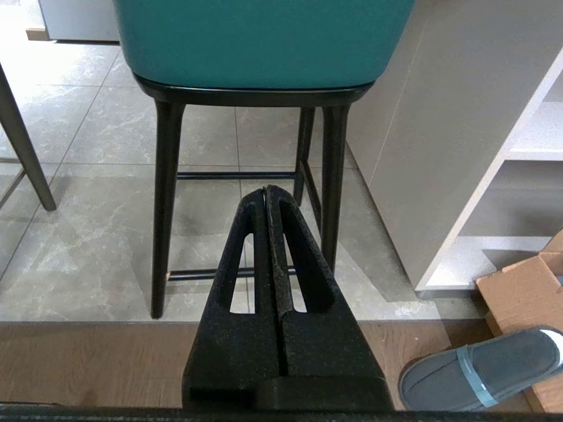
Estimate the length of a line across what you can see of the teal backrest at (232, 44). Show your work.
Actual size ~ 35.8 cm
Endpoints: (122, 44), (395, 44)
Apparent size = 395 - 122 = 273 px
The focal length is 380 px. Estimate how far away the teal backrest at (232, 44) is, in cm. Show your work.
Depth = focal length * actual size / apparent size = 380 * 35.8 / 273 = 49.8 cm
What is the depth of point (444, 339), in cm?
87.2
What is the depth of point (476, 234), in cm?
96.1
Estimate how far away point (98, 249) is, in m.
1.025
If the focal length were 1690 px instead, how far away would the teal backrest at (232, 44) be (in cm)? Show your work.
Depth = focal length * actual size / apparent size = 1690 * 35.8 / 273 = 221.6 cm
